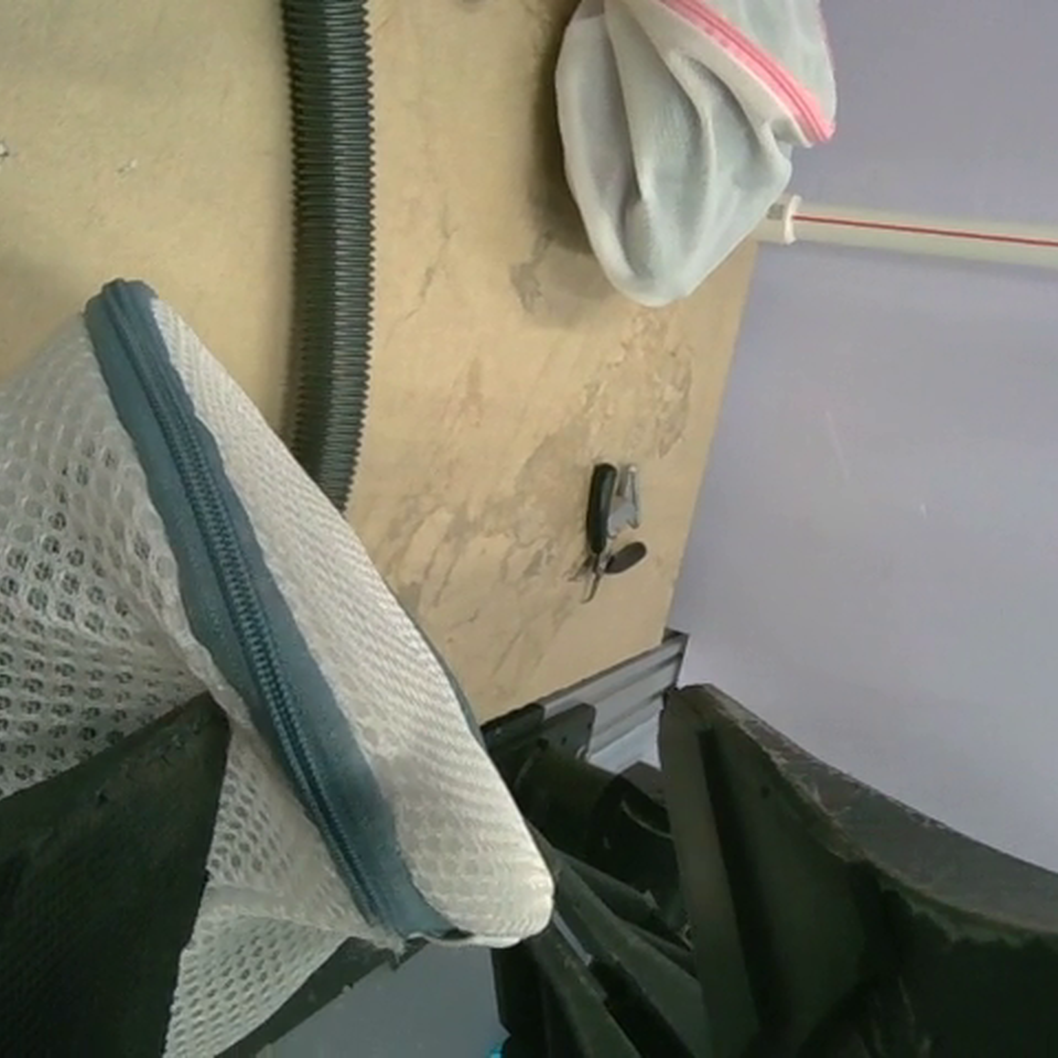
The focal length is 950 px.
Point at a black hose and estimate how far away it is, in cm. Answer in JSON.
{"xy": [327, 120], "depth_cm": 30.0}
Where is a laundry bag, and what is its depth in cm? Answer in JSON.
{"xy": [697, 89], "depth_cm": 37.6}
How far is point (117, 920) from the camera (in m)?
0.104
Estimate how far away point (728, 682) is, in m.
0.829
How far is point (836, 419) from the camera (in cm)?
76.8
